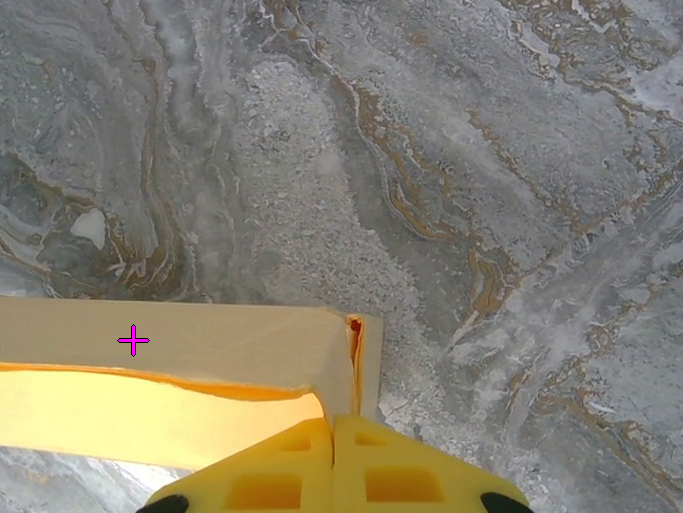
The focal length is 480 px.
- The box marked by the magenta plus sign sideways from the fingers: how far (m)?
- Left 0.045 meters.
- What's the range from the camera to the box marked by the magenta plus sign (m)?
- Approximately 0.108 meters.
